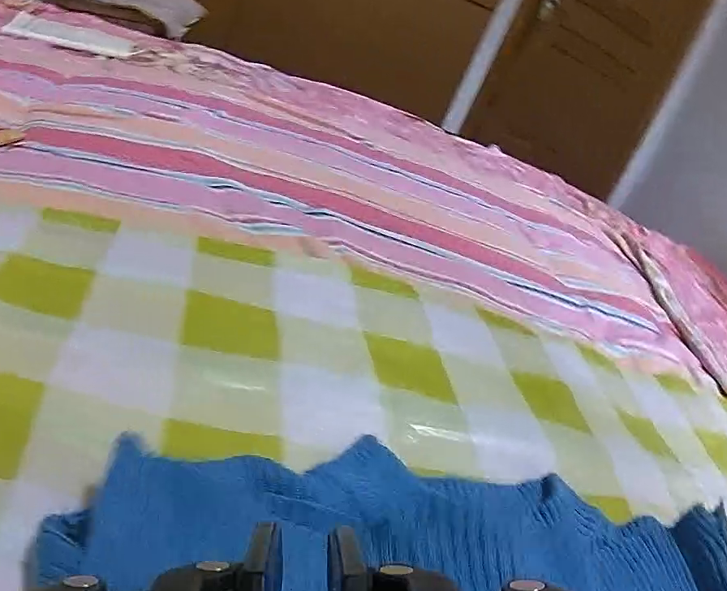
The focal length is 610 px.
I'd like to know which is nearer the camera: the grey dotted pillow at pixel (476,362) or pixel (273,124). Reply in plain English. I can't tell, because I don't see any grey dotted pillow.
